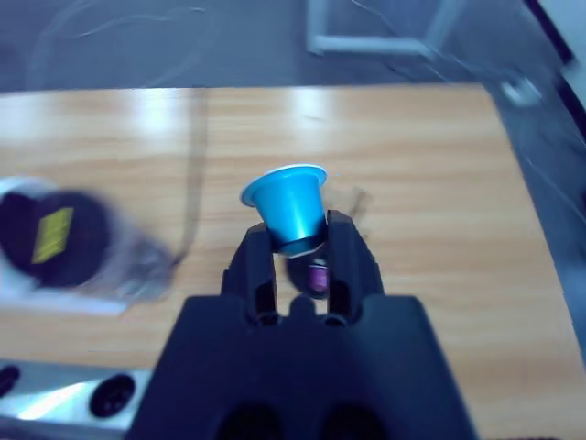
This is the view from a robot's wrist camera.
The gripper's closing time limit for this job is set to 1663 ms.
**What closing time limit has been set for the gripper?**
The closing time limit is set to 1663 ms.

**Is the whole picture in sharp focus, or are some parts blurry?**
Some parts are blurry, especially the tabletop and the things in the background.

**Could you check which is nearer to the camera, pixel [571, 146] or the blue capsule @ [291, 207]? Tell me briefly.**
The blue capsule @ [291, 207] is nearer.

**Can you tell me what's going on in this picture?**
A dark robotic gripper is holding a shiny blue capsule above a light wooden table, with a blurry machine off to the left.

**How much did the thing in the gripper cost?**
I can't tell its price from a photo.

